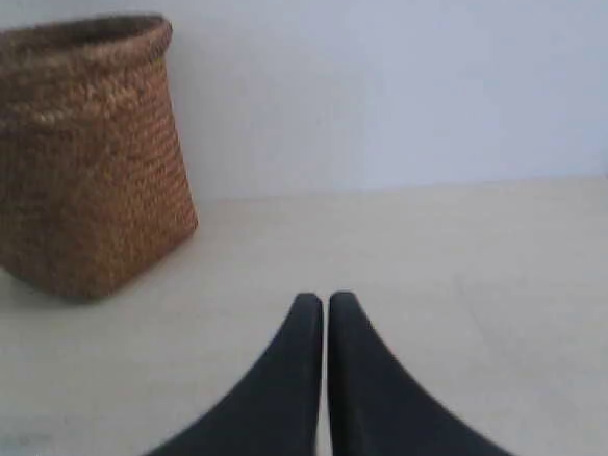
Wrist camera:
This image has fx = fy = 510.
What's the lateral misalignment of the wicker basket at x=89, y=150 relative to the jaws? Report lengths in meters.
left 0.205
How much approach distance remains between the fingertips and the wicker basket at x=89, y=150? Report lengths in meters.
0.330
